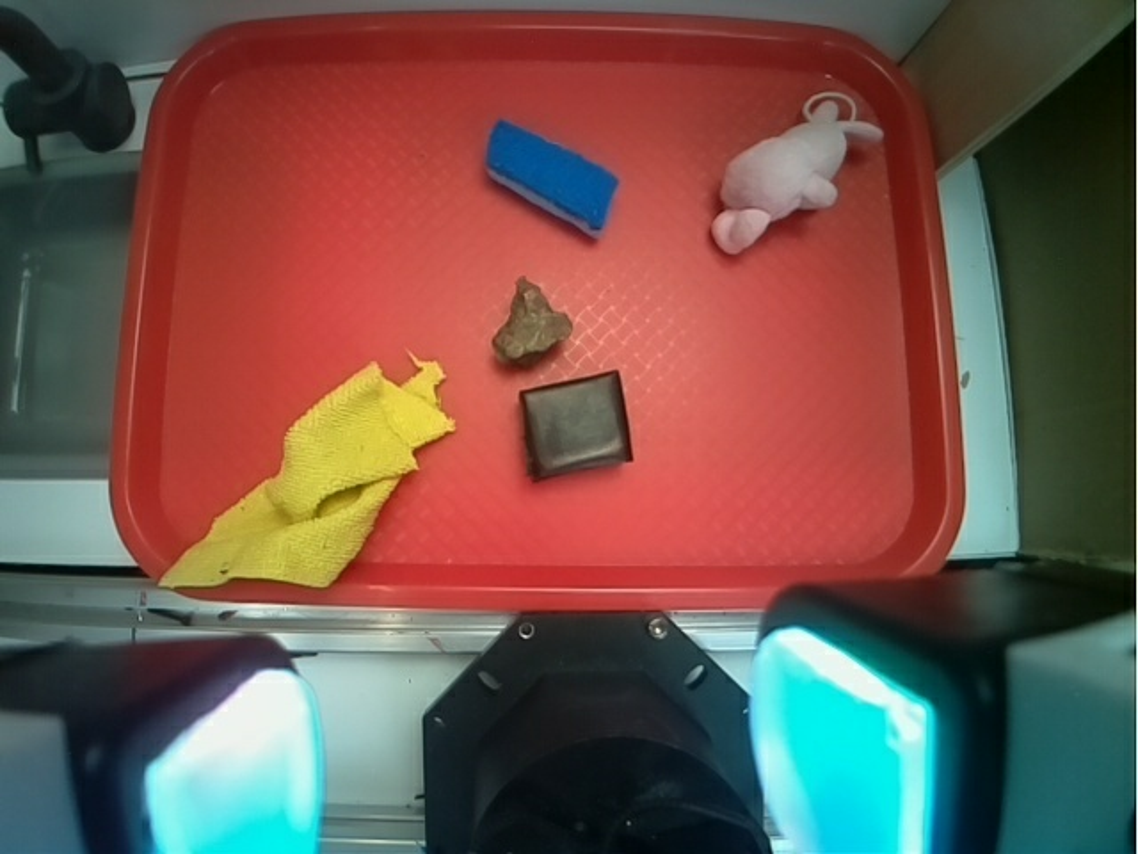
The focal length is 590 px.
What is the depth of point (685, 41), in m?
0.30
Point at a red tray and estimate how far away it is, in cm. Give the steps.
Pixel: (854, 534)
Edges: (125, 311), (948, 311)
Span in the image = 948 - 125 = 823 px
True span ~ 41.8 cm
Distance from the camera = focal length * true span / span in the image = 590 * 41.8 / 823 = 30.0 cm
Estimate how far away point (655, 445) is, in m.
0.29
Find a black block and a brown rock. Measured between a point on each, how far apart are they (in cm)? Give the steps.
Black block: pixel (577, 424), depth ~ 27.9 cm
Brown rock: pixel (528, 324), depth ~ 28.1 cm
Offset across the image ~ 5.3 cm
Depth offset = 28.1 - 27.9 = 0.2 cm
Distance = sqrt(offset across the image**2 + depth offset**2) = sqrt(5.3**2 + 0.2**2) = 5.3 cm
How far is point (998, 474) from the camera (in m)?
0.30
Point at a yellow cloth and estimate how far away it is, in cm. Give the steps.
Pixel: (329, 479)
Edges: (248, 579), (435, 362)
Span in the image = sqrt((435 - 248)**2 + (579 - 362)**2) = 286 px
True span ~ 13.4 cm
Distance from the camera = focal length * true span / span in the image = 590 * 13.4 / 286 = 27.6 cm
